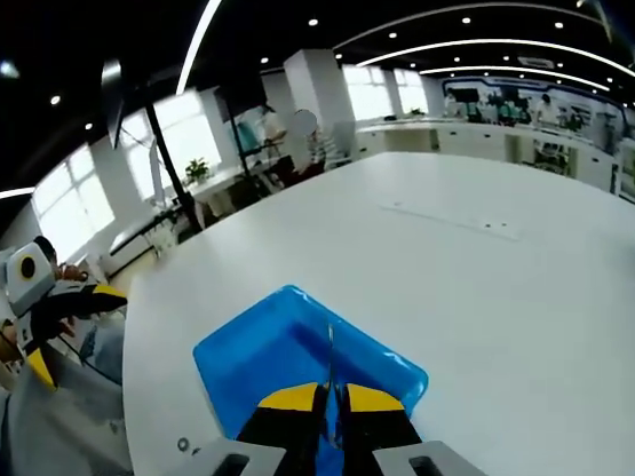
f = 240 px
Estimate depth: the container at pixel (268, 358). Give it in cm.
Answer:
21.8 centimetres, roughly.
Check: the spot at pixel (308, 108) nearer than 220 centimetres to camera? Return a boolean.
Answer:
false
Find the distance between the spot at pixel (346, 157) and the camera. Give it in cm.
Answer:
206.6 centimetres from the camera.
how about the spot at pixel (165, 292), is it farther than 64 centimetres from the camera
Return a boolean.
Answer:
false
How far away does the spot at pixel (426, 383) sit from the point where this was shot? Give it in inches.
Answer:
Maybe 4.4 inches.
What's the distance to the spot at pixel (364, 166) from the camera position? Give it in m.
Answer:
That's 0.897 metres.
